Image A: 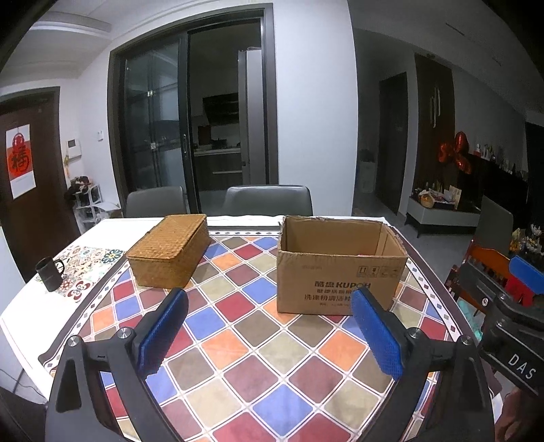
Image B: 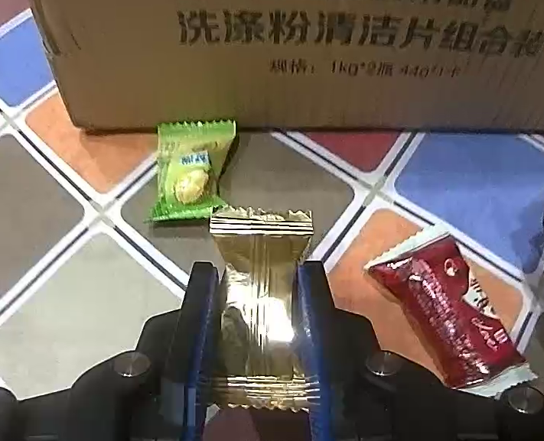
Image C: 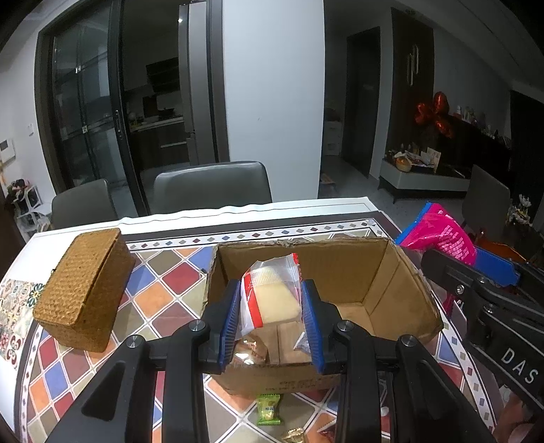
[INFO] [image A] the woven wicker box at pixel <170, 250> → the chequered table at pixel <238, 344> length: 26.5 cm
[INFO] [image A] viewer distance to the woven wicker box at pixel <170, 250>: 45.3 cm
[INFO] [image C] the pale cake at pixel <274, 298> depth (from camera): 11.1 cm
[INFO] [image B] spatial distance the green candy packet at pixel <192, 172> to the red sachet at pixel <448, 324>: 9.9 cm
